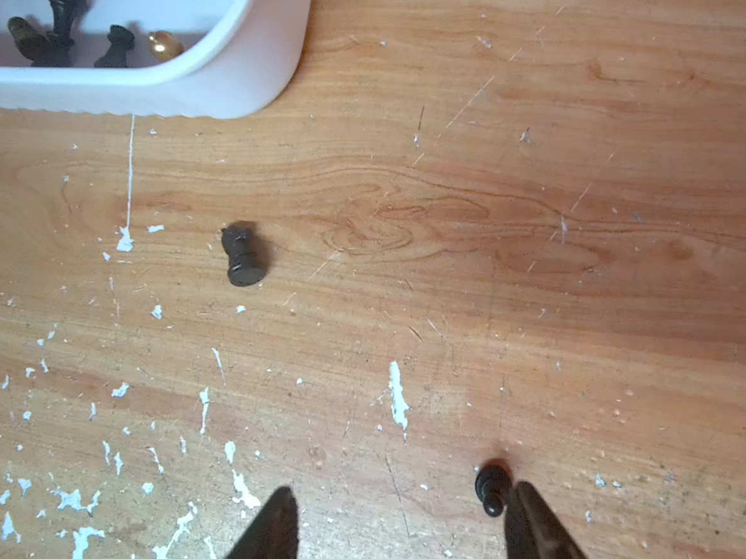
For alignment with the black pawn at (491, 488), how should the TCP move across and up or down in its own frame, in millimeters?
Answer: right: 35, down: 69
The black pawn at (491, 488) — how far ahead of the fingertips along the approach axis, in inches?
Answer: 2.3
